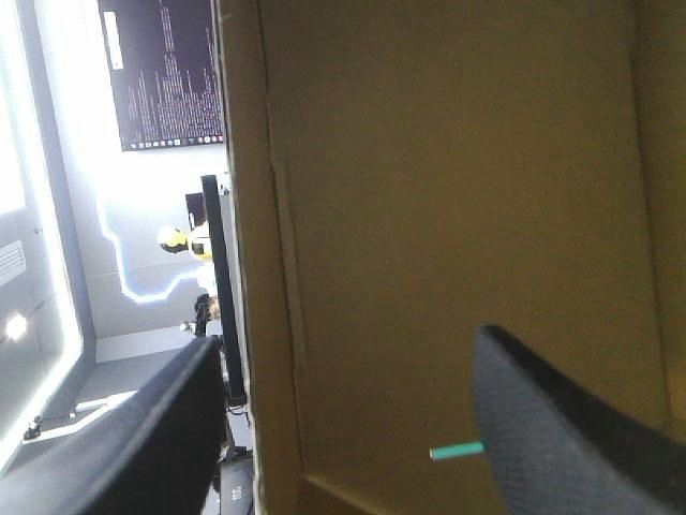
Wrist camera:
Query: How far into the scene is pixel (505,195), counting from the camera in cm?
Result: 20.1 cm
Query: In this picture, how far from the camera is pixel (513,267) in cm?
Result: 20.2 cm
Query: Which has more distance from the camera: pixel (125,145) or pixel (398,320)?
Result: pixel (125,145)
